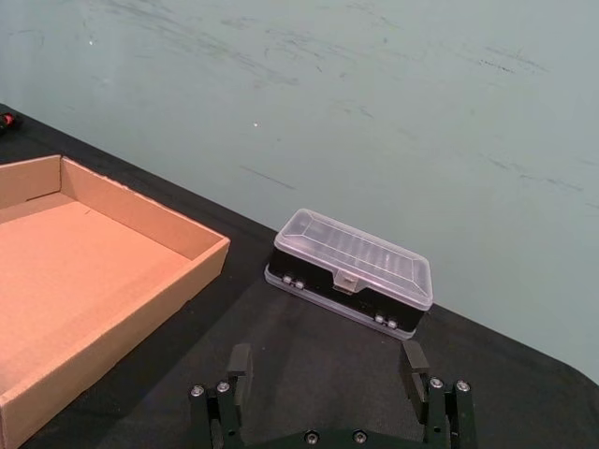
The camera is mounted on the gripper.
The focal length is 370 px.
How far does the box @ 371,281 extend at its longest?
Answer:
15.1 cm
